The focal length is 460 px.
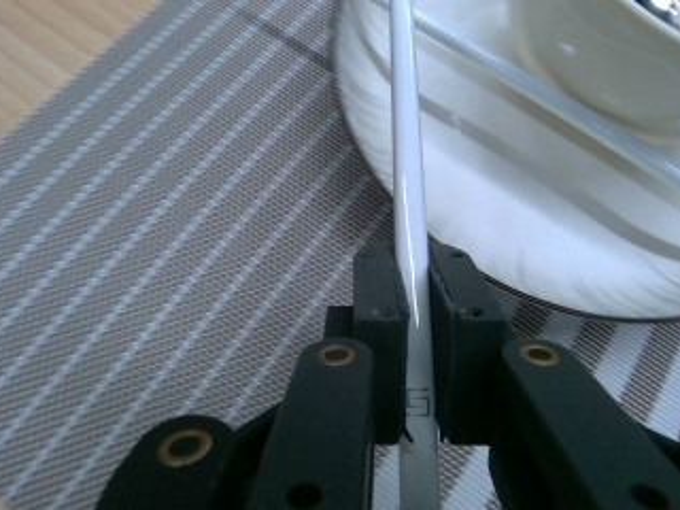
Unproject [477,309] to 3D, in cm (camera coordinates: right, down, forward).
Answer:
(2.4, 0.9, 7.9)

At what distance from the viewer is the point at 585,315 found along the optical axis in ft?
0.42

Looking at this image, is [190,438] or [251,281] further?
[251,281]

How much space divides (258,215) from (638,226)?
138mm

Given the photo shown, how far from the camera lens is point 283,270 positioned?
161 millimetres

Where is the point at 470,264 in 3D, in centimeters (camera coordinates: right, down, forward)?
(2.7, 0.2, 9.4)

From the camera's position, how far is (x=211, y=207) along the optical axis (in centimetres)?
16.6

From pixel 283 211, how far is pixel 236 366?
2.19 inches

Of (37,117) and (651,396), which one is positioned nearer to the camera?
(651,396)

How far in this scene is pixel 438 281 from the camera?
91 millimetres

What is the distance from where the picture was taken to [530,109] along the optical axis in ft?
0.58

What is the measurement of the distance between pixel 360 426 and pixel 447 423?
0.03 metres

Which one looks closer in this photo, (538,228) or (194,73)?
(538,228)

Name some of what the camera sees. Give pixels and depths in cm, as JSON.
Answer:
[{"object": "white plate", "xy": [513, 234], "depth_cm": 15.9}, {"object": "cream bowl", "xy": [640, 54], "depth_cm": 11.4}]

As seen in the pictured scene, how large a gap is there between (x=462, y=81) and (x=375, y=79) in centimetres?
3.7

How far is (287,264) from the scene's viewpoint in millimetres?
161

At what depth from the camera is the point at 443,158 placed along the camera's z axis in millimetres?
167

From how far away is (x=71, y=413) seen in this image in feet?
0.48
